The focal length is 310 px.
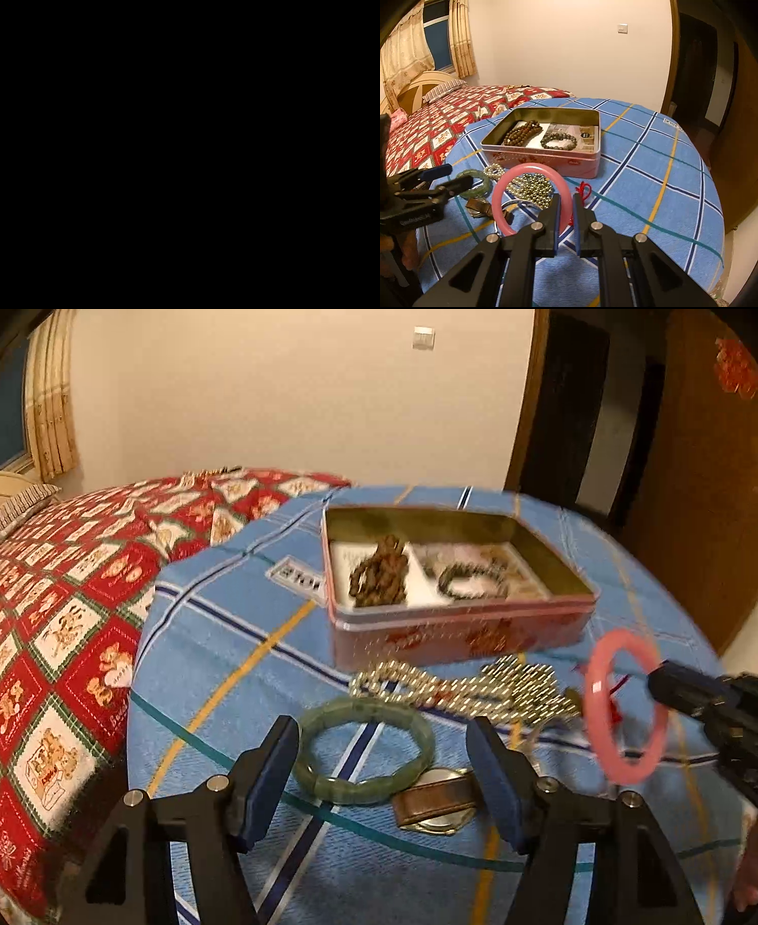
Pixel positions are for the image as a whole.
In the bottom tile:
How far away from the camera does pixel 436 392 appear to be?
103.2 centimetres

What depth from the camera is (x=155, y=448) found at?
1.362 m

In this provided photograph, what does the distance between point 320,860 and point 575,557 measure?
0.395m

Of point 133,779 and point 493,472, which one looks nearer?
point 133,779

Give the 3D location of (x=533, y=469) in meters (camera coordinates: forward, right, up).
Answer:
(2.341, 1.380, 1.357)

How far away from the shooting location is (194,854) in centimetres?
4.4

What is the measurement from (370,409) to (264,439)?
546 mm

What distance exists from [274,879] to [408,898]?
53 mm

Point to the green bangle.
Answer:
(366,755)

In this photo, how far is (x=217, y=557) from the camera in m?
0.236

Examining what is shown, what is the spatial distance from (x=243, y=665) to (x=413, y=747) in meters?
0.105

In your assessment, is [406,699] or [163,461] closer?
[406,699]

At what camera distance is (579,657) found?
8.02 inches

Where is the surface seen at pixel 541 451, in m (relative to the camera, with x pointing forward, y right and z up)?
(2.216, 1.423, 1.497)

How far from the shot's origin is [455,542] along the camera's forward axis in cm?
31.2

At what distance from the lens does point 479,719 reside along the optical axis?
106 mm

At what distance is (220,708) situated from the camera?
0.465 ft

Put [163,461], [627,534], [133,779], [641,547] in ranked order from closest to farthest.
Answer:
[133,779] < [641,547] < [627,534] < [163,461]
